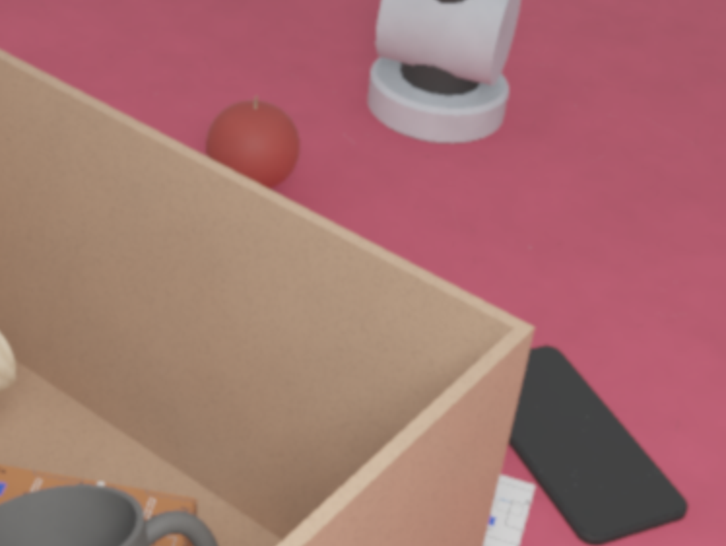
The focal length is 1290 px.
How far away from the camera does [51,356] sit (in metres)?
0.80

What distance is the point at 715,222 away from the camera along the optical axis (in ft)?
3.45

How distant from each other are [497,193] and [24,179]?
0.44 m

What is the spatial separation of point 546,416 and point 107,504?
35.9 cm

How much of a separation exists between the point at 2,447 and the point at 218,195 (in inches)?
9.32

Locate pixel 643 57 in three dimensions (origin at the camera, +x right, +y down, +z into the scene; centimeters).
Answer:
(28.2, -21.6, 128.2)

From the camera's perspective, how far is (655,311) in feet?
3.10

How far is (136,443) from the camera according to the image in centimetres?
78.0

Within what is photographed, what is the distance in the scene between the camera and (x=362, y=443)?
2.147ft

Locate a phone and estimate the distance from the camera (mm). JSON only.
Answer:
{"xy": [587, 455], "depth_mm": 807}

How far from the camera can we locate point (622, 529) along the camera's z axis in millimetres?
761

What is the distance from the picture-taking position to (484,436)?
0.57 metres

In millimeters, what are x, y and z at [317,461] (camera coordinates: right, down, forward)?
(-24, 98, 683)

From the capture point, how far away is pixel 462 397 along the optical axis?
0.52 metres
